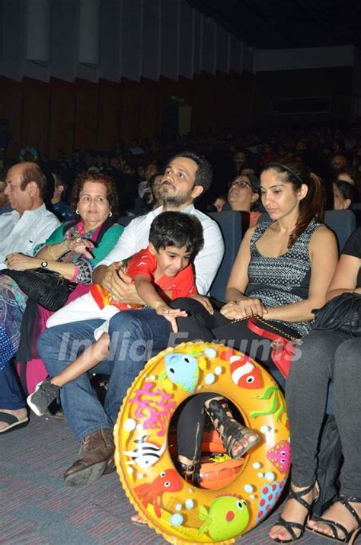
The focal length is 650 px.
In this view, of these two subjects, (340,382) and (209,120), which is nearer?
(340,382)

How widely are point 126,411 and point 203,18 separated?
20.0 metres

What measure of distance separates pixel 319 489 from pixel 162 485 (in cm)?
56

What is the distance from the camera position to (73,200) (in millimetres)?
3459

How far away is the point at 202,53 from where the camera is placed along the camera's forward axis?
20375 mm

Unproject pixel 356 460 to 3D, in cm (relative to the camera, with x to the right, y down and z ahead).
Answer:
(52, 56, 192)

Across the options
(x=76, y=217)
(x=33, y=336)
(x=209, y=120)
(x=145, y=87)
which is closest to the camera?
(x=33, y=336)

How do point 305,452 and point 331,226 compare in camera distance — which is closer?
point 305,452

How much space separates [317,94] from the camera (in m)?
22.3

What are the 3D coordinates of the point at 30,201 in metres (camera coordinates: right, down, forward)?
(-0.83, -0.39, 3.59)

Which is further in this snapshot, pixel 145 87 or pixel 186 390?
pixel 145 87

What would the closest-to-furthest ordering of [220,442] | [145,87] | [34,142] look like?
[220,442] < [34,142] < [145,87]

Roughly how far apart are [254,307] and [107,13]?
1396cm

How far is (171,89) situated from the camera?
1867 cm

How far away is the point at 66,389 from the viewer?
8.57ft

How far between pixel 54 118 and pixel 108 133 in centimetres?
200

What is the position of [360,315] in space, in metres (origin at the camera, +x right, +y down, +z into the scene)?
(0.57, 0.14, 2.06)

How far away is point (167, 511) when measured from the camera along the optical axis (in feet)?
6.05

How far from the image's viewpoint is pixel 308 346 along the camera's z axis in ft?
6.72

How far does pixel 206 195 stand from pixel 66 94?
27.6 ft

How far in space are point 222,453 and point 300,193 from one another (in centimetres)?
107

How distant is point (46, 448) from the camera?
278 cm

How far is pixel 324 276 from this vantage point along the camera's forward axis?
8.07 ft
